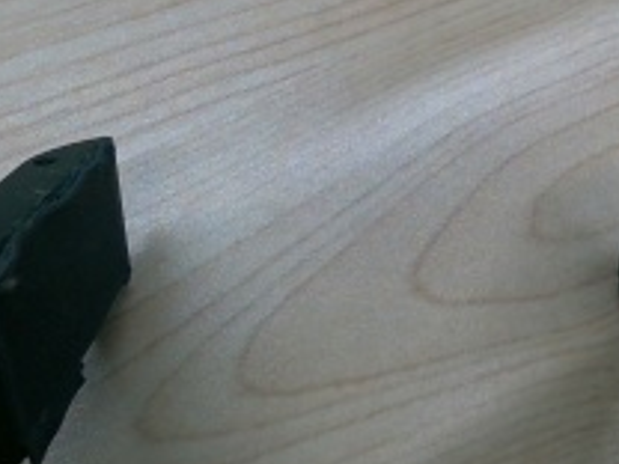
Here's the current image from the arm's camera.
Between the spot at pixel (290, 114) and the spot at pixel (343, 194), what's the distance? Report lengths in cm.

2.2 centimeters

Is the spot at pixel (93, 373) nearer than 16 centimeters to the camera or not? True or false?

true

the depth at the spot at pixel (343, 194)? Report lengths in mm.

139 millimeters

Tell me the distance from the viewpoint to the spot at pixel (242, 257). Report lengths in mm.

136 millimeters

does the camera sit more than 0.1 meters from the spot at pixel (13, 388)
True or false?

false

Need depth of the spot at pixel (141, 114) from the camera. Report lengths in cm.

14.3 centimeters

